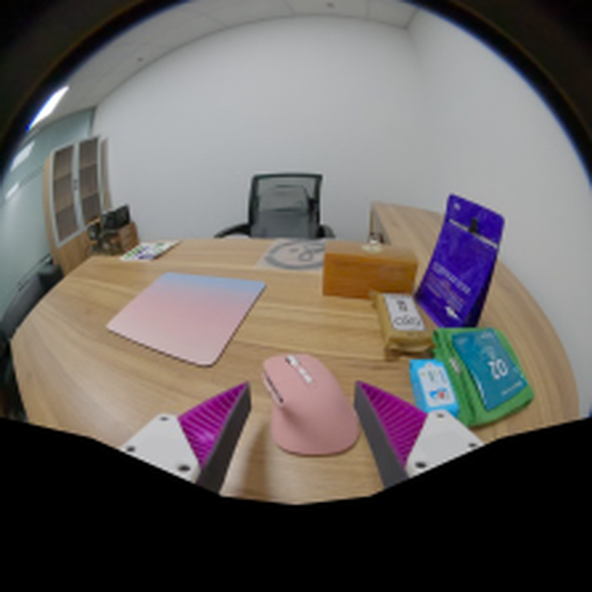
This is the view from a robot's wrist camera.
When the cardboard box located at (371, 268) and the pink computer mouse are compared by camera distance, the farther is the cardboard box.
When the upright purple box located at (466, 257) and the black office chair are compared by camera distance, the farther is the black office chair.
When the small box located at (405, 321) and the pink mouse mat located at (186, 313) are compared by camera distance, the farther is the pink mouse mat.
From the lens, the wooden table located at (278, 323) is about 33.0 cm away.
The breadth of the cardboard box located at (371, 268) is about 8.6 cm.
